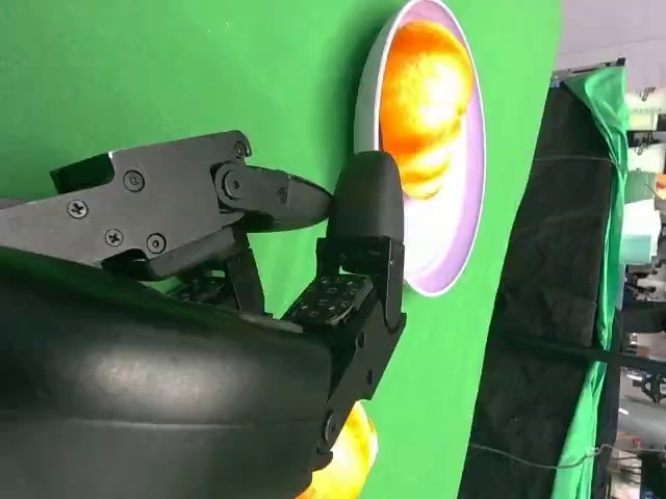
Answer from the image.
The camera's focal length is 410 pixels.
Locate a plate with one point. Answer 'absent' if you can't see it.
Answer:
(458, 251)
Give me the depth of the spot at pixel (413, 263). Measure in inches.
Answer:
Approximately 12.5 inches.
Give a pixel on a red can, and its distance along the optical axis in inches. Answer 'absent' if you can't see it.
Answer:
absent
